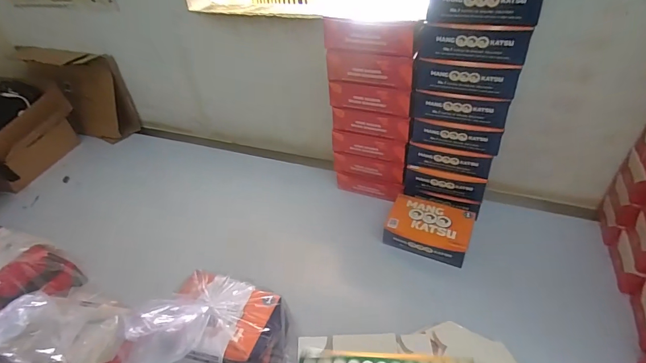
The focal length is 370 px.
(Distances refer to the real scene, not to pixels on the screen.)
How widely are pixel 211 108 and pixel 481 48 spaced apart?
0.808 metres

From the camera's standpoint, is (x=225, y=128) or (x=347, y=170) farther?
(x=225, y=128)

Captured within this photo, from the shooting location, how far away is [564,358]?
64.5 cm

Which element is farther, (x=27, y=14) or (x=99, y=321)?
(x=27, y=14)

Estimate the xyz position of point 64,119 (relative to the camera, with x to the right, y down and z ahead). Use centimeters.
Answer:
(-84.0, -20.2, 118.9)

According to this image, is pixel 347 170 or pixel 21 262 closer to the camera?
pixel 21 262

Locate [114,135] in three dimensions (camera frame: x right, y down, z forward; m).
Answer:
(-0.702, -0.156, 1.232)

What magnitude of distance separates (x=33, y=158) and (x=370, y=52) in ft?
3.521

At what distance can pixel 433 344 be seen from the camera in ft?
2.027

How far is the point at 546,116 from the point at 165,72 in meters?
1.037

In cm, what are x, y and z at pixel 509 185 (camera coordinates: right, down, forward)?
(43.8, 0.9, 85.6)

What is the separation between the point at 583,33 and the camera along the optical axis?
640mm

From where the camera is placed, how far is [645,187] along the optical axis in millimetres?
669

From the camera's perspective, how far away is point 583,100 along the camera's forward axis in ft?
2.308

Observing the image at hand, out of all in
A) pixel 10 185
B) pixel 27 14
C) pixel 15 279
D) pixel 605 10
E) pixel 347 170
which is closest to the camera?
pixel 605 10

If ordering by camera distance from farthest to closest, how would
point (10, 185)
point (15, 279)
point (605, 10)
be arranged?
point (10, 185)
point (15, 279)
point (605, 10)

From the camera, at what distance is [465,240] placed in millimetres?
738

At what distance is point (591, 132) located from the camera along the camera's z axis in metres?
0.732

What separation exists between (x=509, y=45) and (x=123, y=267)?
3.306 feet

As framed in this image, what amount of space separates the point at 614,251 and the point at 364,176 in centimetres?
54.2

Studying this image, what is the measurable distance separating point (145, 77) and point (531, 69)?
3.551ft

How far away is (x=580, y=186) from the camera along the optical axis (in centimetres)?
80.4

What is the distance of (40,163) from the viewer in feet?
3.750
